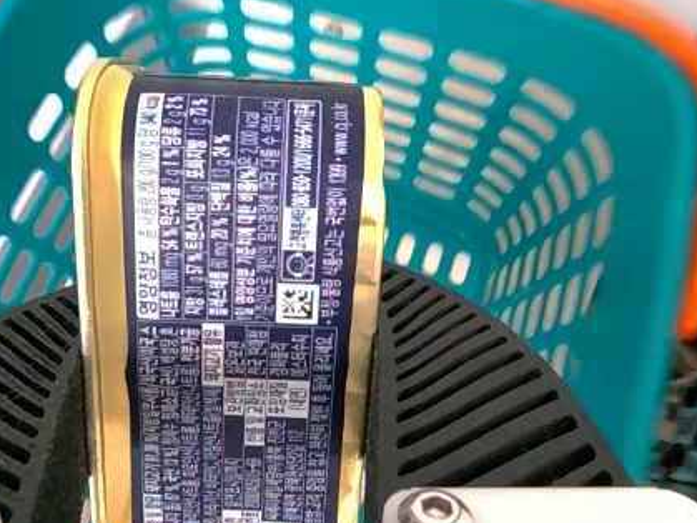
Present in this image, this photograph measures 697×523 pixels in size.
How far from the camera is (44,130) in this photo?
0.283 metres

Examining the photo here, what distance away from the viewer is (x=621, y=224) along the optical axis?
0.802 ft

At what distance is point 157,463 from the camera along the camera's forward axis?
0.110 meters

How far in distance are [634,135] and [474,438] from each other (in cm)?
19.8

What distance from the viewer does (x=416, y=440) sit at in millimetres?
89

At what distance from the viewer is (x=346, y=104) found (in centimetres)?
10.2

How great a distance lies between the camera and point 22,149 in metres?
0.269

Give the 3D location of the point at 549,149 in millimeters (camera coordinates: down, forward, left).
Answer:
(-52, 311, -92)

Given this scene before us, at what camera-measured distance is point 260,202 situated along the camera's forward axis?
4.02 inches

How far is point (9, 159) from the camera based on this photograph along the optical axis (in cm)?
26.3

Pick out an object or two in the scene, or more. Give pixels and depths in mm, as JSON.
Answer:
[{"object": "basket", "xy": [679, 99], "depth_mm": 234}]

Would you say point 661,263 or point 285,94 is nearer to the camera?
point 285,94

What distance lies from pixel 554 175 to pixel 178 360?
0.814 ft

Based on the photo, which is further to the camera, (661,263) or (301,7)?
(301,7)

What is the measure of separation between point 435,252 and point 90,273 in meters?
0.339

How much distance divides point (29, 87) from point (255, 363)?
0.714 feet

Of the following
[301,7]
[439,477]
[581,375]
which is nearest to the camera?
[439,477]

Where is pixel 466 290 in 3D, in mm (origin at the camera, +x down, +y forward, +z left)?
(18, 415, -73)
